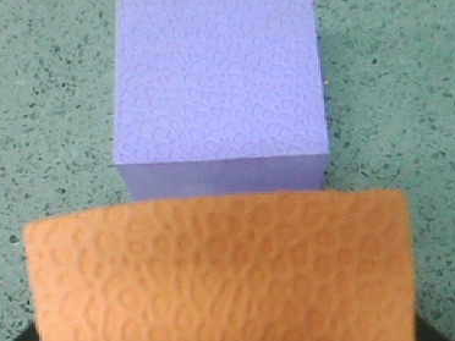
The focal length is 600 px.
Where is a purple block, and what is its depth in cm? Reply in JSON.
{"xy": [220, 111], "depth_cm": 17.1}
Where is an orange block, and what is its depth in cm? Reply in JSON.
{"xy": [229, 335], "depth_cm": 8.9}
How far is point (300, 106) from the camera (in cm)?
17.0
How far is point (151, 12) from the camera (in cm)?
18.4
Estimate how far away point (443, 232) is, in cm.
21.4
